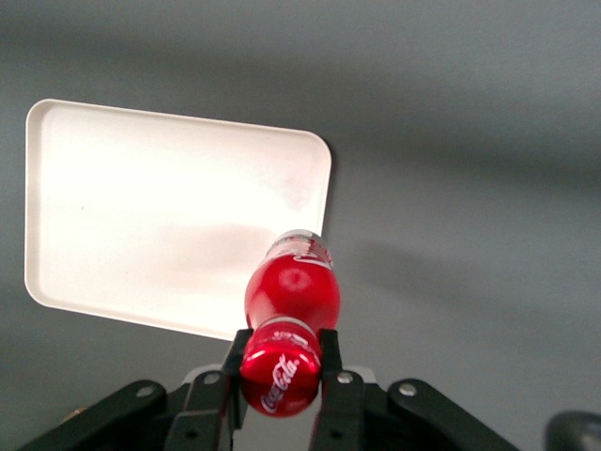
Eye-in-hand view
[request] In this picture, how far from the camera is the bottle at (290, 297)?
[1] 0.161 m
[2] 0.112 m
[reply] [1] 0.161 m
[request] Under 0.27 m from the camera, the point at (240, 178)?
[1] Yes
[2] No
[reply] [2] No
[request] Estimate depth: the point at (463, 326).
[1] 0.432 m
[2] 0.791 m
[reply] [1] 0.432 m
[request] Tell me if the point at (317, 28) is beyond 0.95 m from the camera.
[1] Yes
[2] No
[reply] [2] No
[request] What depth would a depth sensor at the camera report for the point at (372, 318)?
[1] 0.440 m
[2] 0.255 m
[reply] [1] 0.440 m
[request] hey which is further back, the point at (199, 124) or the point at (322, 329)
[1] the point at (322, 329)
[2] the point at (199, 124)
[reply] [2] the point at (199, 124)
